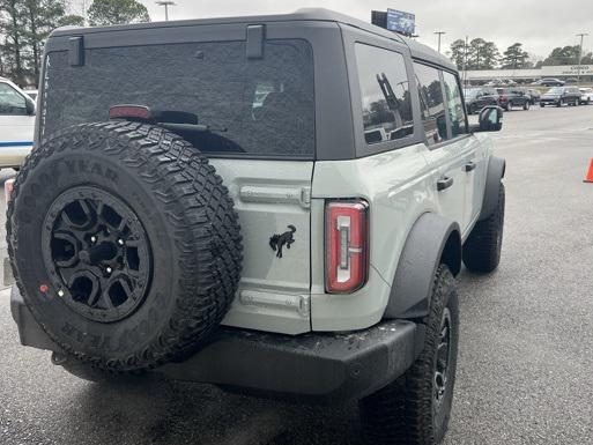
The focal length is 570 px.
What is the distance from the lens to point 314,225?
214 cm

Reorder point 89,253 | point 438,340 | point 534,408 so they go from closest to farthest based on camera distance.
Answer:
point 89,253
point 438,340
point 534,408

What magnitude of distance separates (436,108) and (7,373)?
307 centimetres

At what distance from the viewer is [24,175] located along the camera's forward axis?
223 centimetres

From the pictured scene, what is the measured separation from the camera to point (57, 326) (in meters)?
2.29

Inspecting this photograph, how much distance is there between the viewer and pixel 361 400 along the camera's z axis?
2.55 m

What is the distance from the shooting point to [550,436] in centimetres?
282

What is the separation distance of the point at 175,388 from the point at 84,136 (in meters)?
1.76

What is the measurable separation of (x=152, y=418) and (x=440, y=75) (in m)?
2.80

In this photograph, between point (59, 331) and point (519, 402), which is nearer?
point (59, 331)

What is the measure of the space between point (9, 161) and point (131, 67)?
9016mm

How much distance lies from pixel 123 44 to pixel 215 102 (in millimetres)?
577

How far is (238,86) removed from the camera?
237cm

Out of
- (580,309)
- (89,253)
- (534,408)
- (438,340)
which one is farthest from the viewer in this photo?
(580,309)

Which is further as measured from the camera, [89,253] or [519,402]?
[519,402]

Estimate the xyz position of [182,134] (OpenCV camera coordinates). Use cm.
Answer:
(-48, -37, 244)

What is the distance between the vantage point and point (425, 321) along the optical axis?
2.46m

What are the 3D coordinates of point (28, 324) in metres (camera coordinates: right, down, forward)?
(-1.22, 0.46, 2.66)

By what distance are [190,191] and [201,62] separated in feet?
2.29

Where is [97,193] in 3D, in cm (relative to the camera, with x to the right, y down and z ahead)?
(-71, -10, 209)

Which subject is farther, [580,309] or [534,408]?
[580,309]

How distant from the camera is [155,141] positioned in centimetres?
208

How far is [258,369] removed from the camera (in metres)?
2.23
